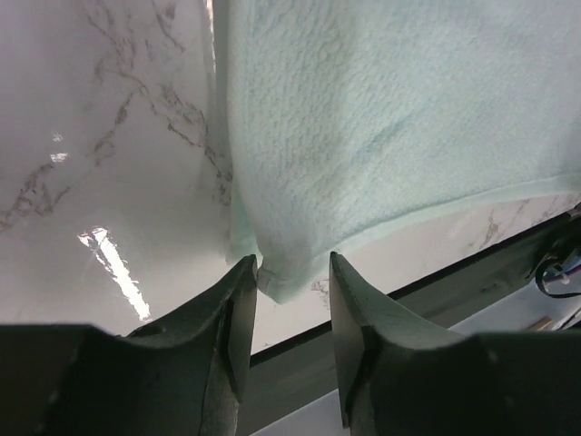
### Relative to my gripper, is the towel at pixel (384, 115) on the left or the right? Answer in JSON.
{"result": "right"}

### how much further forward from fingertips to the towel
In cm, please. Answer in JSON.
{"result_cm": 4.2}

